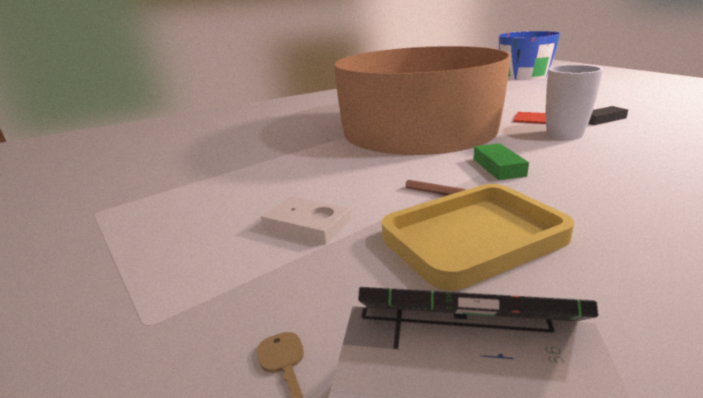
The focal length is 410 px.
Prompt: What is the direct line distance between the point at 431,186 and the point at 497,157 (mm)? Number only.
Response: 87

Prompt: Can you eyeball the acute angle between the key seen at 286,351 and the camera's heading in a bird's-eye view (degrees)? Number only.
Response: 21

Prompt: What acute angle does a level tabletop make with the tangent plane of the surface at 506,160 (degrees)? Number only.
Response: 1

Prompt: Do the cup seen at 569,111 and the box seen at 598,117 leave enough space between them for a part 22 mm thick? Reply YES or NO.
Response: YES

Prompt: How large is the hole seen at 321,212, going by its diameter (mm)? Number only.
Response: 22

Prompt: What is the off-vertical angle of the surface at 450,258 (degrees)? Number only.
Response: 90

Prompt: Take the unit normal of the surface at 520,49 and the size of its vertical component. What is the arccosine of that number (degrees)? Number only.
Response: 83

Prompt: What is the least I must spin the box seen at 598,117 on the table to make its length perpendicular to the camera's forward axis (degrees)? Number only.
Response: 21

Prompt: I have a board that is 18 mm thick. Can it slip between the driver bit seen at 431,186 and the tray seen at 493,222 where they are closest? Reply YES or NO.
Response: NO

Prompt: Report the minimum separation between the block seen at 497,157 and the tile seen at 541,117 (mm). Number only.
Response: 140

